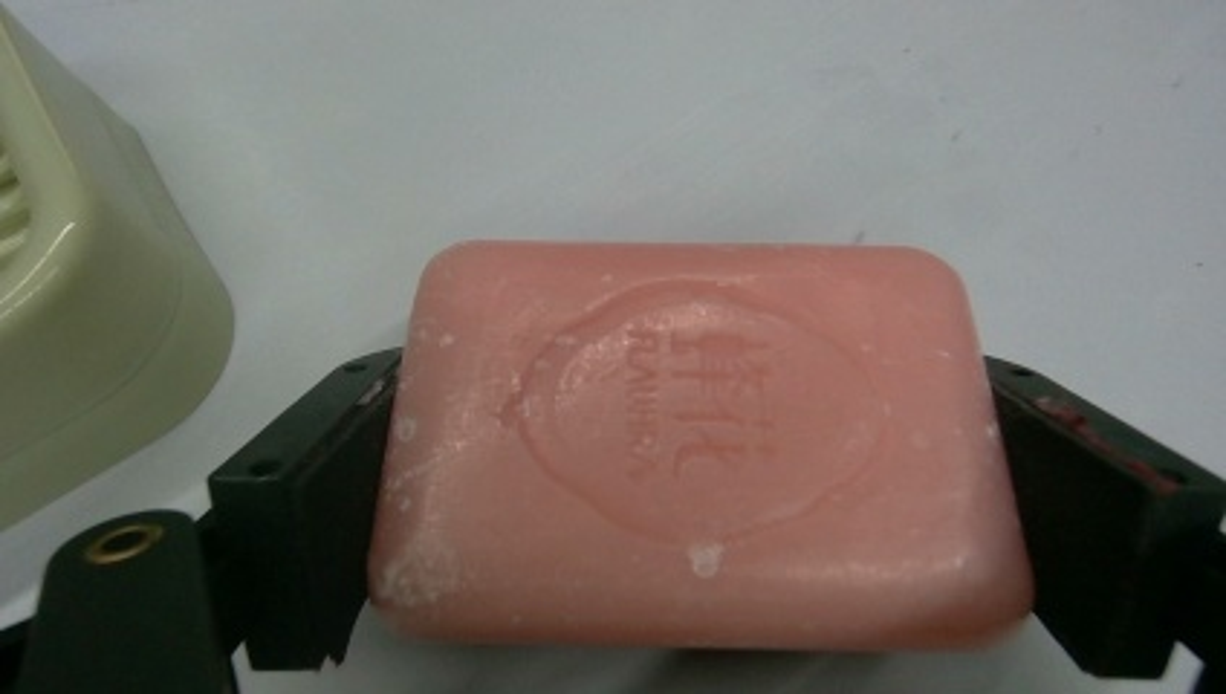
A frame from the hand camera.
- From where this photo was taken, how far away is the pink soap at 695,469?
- Estimated at 6.4 cm.
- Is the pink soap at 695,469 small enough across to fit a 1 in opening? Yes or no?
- No.
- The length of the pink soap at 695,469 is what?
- Roughly 6.6 cm.
